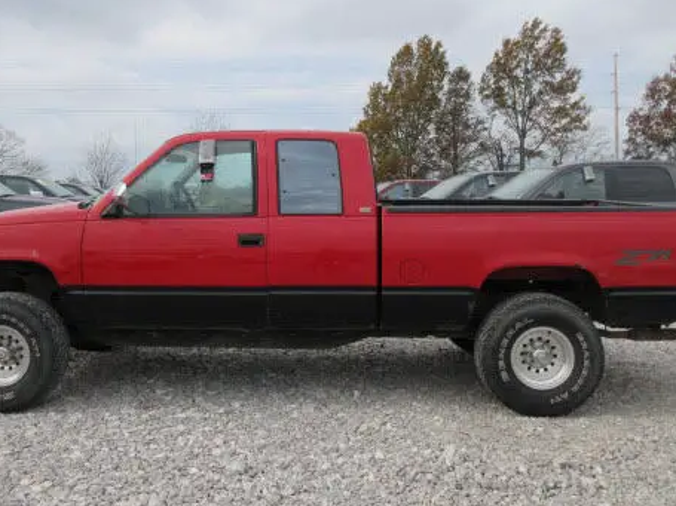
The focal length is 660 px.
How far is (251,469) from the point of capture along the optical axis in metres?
3.39

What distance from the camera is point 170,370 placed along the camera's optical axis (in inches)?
200

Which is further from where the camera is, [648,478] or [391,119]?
[391,119]

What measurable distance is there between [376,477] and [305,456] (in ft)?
1.40

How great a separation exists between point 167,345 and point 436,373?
81.4 inches

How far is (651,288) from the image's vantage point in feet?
13.8

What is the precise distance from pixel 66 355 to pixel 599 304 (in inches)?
138

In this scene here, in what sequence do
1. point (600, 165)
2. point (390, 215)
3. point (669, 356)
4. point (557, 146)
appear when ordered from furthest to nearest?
point (557, 146) → point (600, 165) → point (669, 356) → point (390, 215)

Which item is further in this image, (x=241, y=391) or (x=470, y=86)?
(x=470, y=86)

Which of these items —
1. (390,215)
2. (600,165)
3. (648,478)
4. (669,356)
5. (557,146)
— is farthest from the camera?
(557,146)

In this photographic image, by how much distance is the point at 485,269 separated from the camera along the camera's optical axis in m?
4.14

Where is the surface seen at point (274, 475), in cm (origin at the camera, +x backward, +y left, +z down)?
(-333, 32, 110)

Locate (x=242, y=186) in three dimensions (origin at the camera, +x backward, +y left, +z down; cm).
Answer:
(-418, 61, -43)

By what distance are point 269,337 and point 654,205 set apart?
2642mm

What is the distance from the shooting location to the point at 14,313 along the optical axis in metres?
4.04

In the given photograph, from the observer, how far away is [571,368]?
13.7ft

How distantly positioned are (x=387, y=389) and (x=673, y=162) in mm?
4810

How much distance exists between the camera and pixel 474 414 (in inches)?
167

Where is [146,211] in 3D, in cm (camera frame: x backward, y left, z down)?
(-412, 122, -26)

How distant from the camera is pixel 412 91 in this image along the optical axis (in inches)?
1270

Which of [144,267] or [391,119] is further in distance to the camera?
[391,119]

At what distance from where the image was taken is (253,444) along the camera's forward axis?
3.70 meters

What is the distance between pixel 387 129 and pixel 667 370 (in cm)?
2786
